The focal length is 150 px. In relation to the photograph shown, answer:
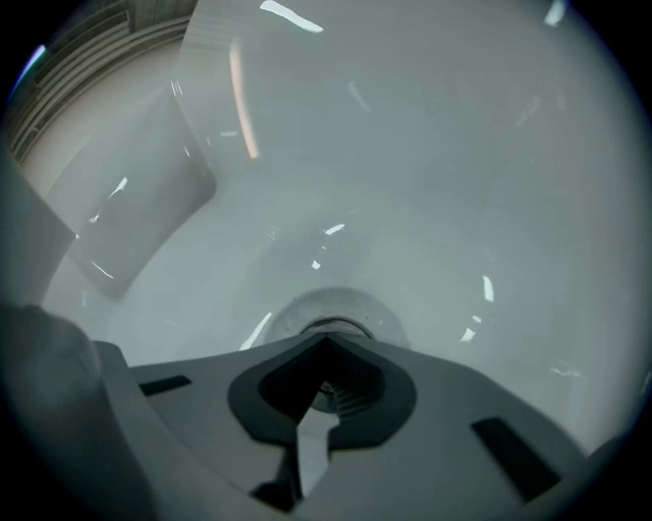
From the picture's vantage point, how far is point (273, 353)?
0.241 ft

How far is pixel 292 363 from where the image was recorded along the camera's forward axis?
68 millimetres

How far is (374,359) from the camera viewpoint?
0.067 metres

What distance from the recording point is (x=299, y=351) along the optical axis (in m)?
0.078

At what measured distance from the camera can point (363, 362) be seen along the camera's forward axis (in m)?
0.069

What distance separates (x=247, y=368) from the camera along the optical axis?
5.6 centimetres

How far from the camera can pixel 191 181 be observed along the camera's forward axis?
0.314 metres

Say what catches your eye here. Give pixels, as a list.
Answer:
- drain stopper [337, 325]

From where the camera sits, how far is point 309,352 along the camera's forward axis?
0.266 feet
